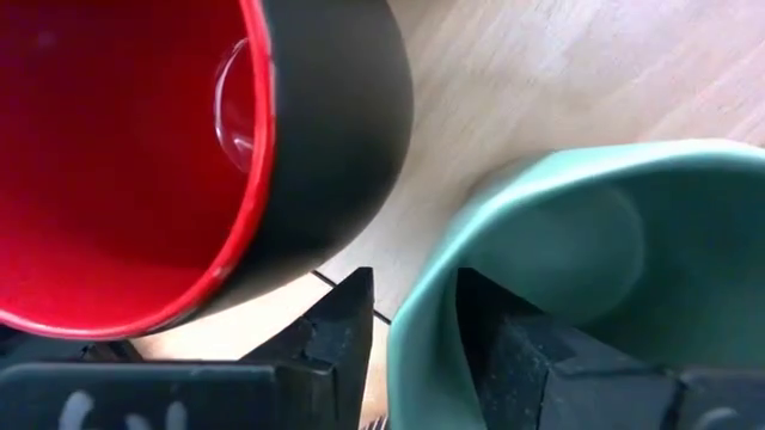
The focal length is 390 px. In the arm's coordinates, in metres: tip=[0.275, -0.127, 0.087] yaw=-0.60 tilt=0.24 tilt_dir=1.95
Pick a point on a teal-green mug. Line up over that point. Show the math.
Teal-green mug: pixel (562, 239)
Where the gripper would land: (420, 285)
Error right in the picture ≈ 0.047 m
Error up in the picture ≈ 0.003 m
Picture right, in the arm's axes = (cos(yaw), sin(yaw)) = (cos(-0.60), sin(-0.60)) = (0.825, -0.565)
Picture up, in the arm's axes = (-sin(yaw), cos(yaw)) = (0.565, 0.825)
Move = error right × picture right + error up × picture up = 0.047 × (0.825, -0.565) + 0.003 × (0.565, 0.825) = (0.040, -0.024) m
Goal = tip + move = (0.275, -0.127) + (0.040, -0.024) = (0.315, -0.151) m
Distance to move = √(0.040² + (-0.024)²) = 0.047 m
Lined up before moving (within 0.02 m)? 0.047 ≥ 0.02, so no
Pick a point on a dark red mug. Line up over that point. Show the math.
Dark red mug: pixel (120, 155)
Where the gripper would land: (420, 285)
Error right in the picture ≈ -0.095 m
Error up in the picture ≈ 0.036 m
Picture right, in the arm's axes = (cos(yaw), sin(yaw)) = (cos(-0.60), sin(-0.60)) = (0.825, -0.565)
Picture up, in the arm's axes = (-sin(yaw), cos(yaw)) = (0.565, 0.825)
Move = error right × picture right + error up × picture up = -0.095 × (0.825, -0.565) + 0.036 × (0.565, 0.825) = (-0.058, 0.083) m
Goal = tip + move = (0.275, -0.127) + (-0.058, 0.083) = (0.217, -0.044) m
Distance to move = √((-0.058)² + 0.083²) = 0.101 m
Lined up before moving (within 0.02 m)? 0.101 ≥ 0.02, so no
